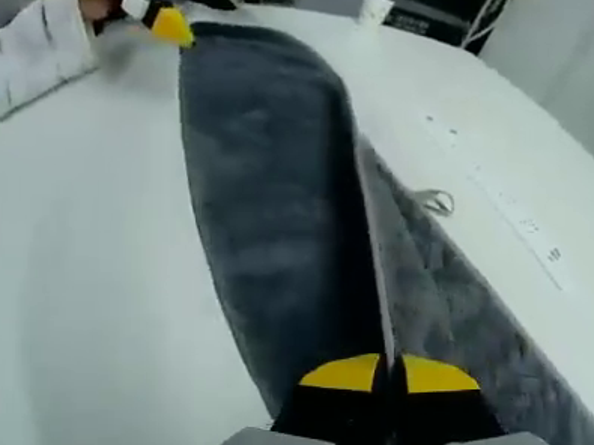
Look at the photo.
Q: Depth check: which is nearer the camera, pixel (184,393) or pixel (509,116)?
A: Of pixel (184,393) and pixel (509,116), the one in front from the camera's view is pixel (184,393).
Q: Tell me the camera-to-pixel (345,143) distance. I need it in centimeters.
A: The distance between the lens and pixel (345,143) is 27.6 centimeters.
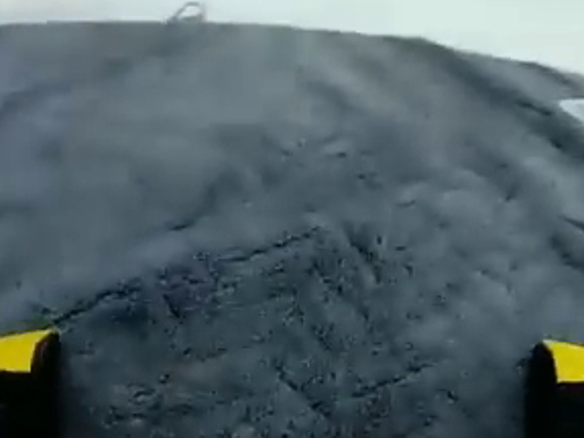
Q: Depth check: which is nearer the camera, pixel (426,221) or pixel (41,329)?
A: Of pixel (426,221) and pixel (41,329), the one in front from the camera's view is pixel (41,329).
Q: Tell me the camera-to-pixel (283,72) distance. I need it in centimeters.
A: The distance between the lens and pixel (283,72) is 25.8 centimeters.
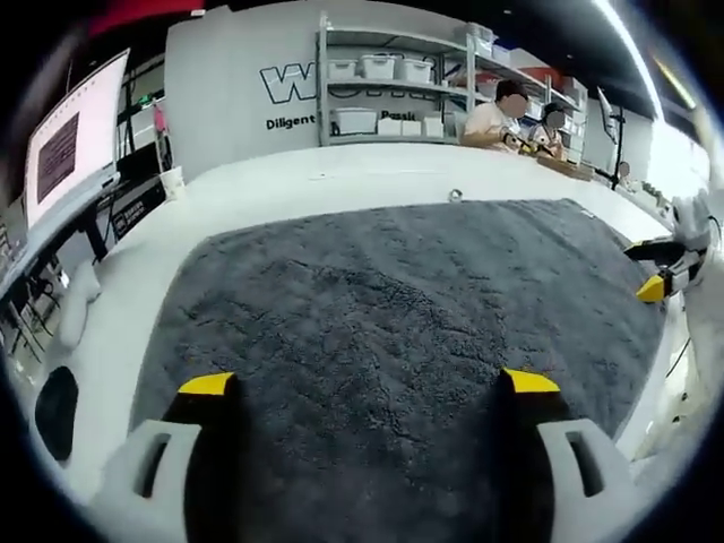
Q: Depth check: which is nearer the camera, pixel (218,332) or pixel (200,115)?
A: Of pixel (218,332) and pixel (200,115), the one in front from the camera's view is pixel (218,332).
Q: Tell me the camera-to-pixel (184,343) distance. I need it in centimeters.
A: The distance between the lens and pixel (184,343) is 12.5 centimeters.
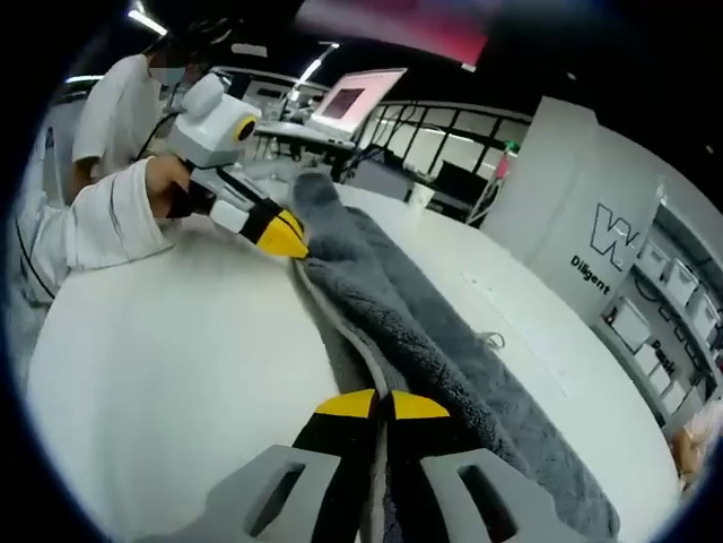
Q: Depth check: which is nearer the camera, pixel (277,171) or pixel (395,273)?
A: Of pixel (277,171) and pixel (395,273), the one in front from the camera's view is pixel (395,273).
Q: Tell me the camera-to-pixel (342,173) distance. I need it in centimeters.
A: The distance between the lens and pixel (342,173) is 74.5 centimeters.
